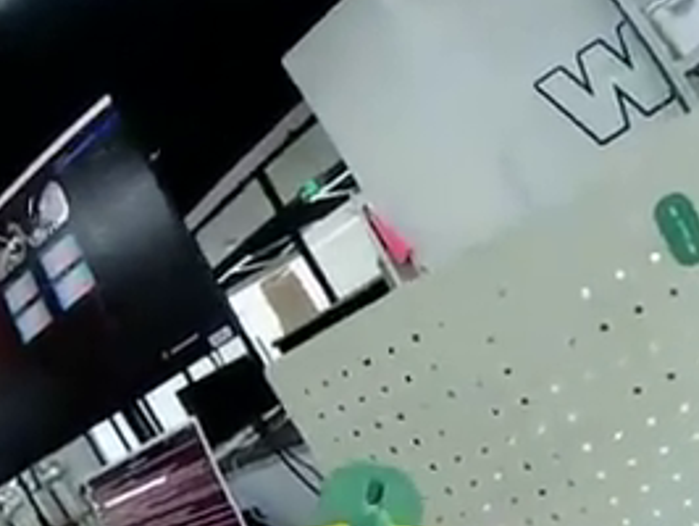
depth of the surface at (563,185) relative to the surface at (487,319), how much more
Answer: 2.27m
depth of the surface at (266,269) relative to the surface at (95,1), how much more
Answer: 2.28m
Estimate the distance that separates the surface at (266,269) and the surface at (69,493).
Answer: 2.51m
